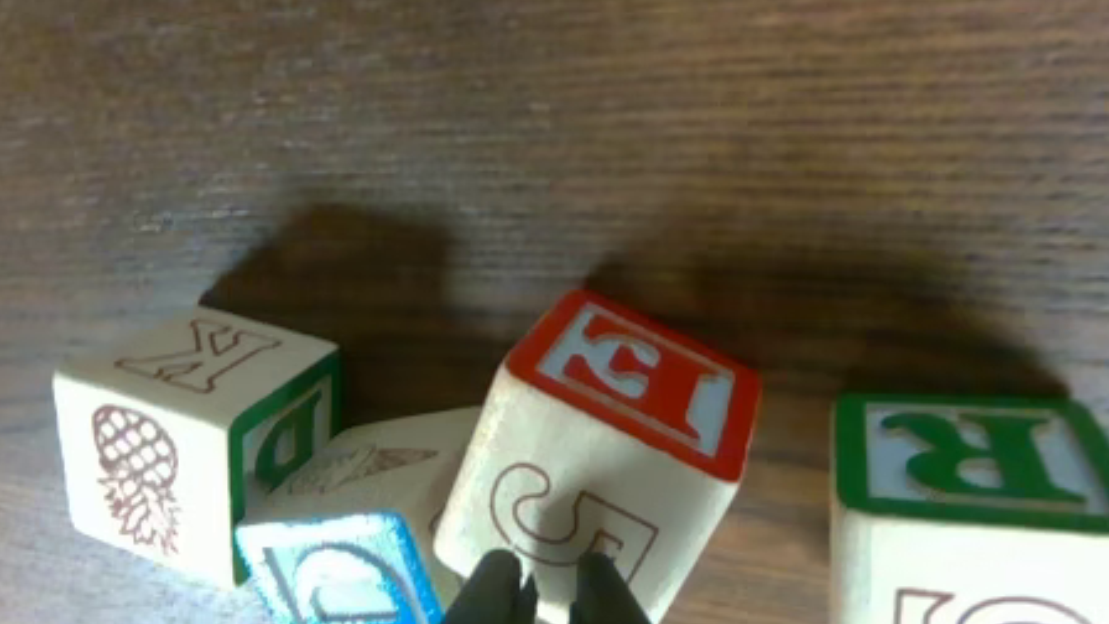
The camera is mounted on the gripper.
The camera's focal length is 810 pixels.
Is less or more of the pineapple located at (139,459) found on the photo's right half than on its left half?
=> Less
To look directly at the pineapple, should a person sharing the camera's viewpoint turn right or left?
=> Left
